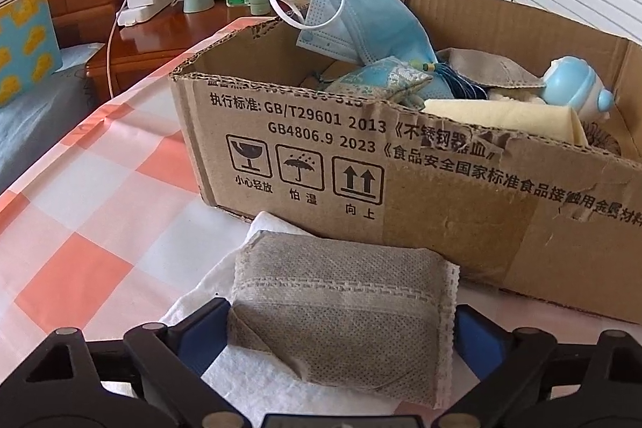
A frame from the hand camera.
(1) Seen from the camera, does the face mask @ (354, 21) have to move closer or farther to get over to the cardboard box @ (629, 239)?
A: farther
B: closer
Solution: B
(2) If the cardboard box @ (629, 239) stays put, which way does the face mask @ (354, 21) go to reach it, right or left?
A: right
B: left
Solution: A
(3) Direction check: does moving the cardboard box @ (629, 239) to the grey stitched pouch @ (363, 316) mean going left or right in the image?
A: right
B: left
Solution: B
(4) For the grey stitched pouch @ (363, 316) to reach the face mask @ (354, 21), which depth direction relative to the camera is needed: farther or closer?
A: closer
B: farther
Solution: B
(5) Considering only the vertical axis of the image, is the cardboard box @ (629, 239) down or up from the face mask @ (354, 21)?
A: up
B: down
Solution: B
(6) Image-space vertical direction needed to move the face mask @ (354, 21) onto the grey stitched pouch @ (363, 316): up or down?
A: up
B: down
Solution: B
